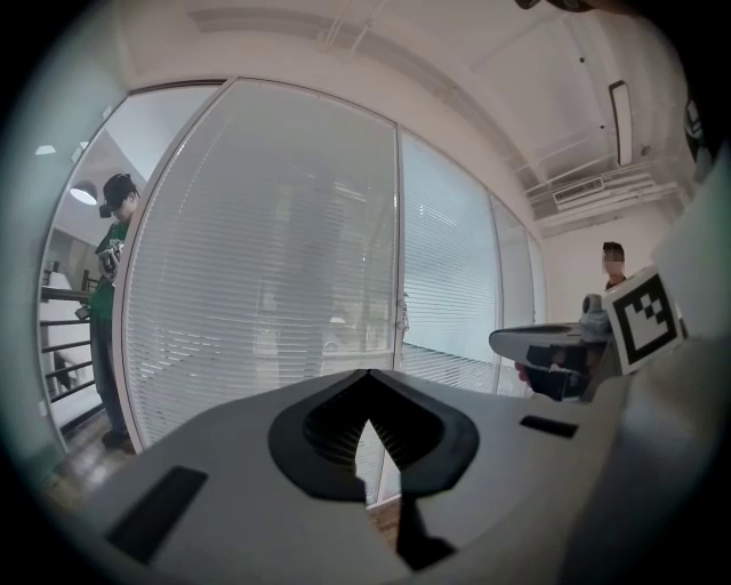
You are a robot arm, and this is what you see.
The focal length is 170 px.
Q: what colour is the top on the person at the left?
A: The person's top is green.
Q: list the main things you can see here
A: I can see a gripper, glass panels with blinds, a person in a doorway, another person at the right, a fiducial marker and a ceiling light.
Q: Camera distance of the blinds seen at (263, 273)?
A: Estimated at 512 millimeters.
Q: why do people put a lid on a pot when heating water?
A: A lid traps heat and steam, so the water boils sooner.
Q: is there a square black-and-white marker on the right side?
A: Yes, there is.
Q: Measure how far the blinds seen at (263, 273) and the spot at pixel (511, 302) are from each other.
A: Roughly 1803 millimeters in a straight line.
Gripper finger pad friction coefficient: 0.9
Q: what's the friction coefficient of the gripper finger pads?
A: It's 0.9.
